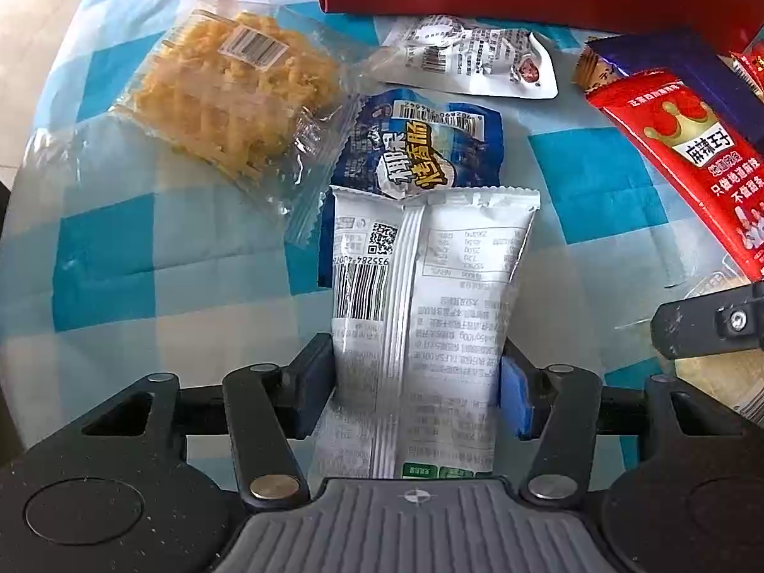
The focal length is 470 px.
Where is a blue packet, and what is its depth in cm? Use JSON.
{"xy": [418, 147], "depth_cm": 17.5}
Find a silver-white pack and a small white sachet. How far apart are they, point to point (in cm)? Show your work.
Silver-white pack: at (424, 280), depth ≈ 13.7 cm
Small white sachet: at (469, 59), depth ≈ 20.4 cm
Difference in the image plane ≈ 9.6 cm
Depth difference = 20.4 - 13.7 = 6.7 cm
Distance = √(difference in the image plane² + depth difference²) = √(9.6² + 6.7²) = 11.7 cm
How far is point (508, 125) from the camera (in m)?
0.203
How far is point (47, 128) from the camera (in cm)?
18.7
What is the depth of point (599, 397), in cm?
8.6
